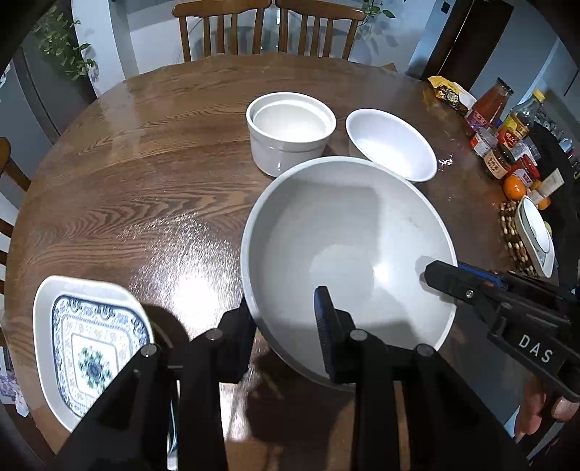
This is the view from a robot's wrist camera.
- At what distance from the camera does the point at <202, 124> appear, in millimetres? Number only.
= 255
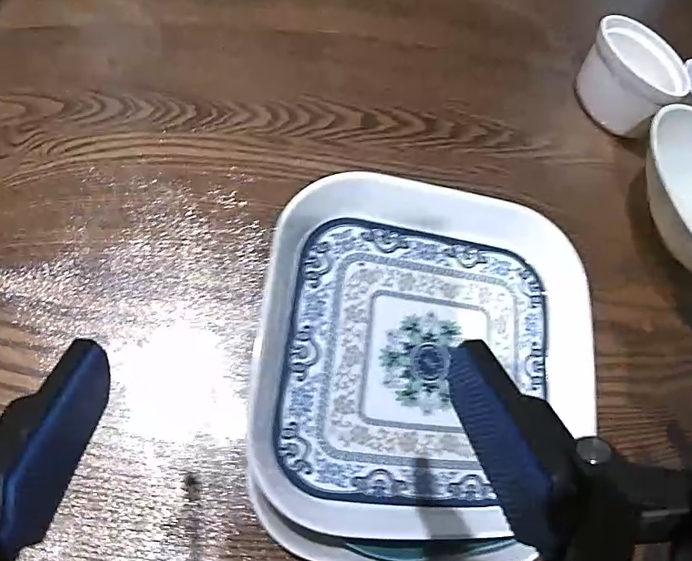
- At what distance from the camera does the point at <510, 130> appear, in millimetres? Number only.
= 323
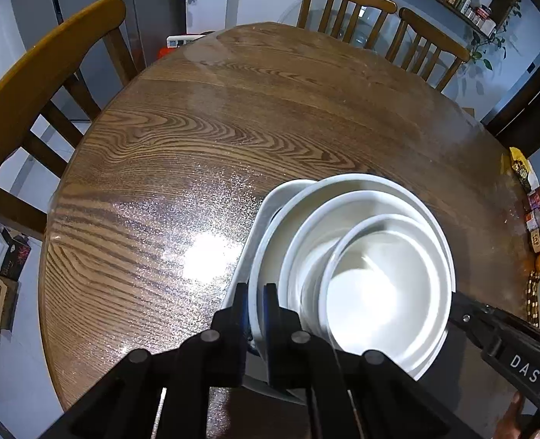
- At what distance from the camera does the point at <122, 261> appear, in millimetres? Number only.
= 178
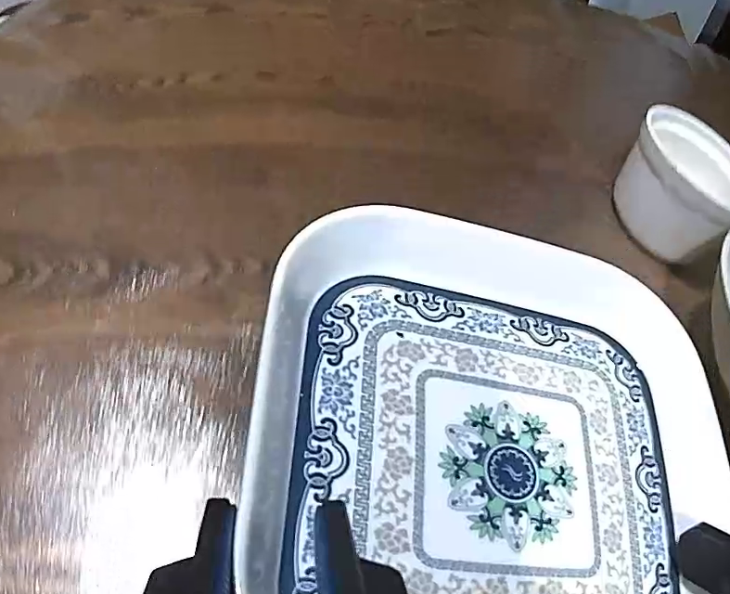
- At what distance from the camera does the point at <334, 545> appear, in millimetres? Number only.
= 104
